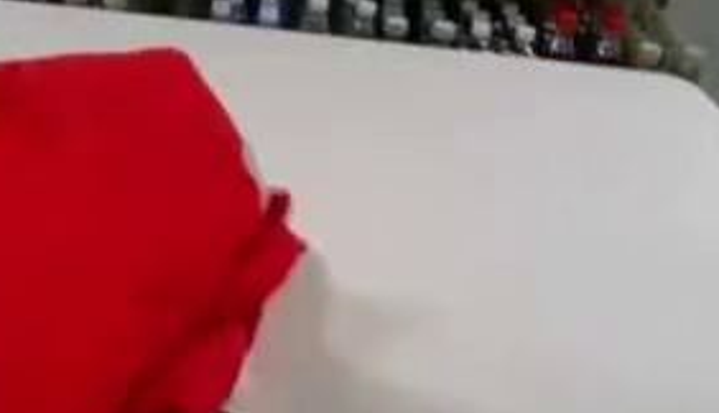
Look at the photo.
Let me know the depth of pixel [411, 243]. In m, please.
About 0.439 meters.
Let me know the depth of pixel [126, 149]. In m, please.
About 0.440 meters.
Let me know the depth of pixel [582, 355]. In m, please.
About 0.383 meters.
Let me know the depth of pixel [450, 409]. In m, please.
About 0.334 meters.
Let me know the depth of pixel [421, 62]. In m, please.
About 0.673 meters.
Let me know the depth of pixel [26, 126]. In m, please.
About 0.451 meters.
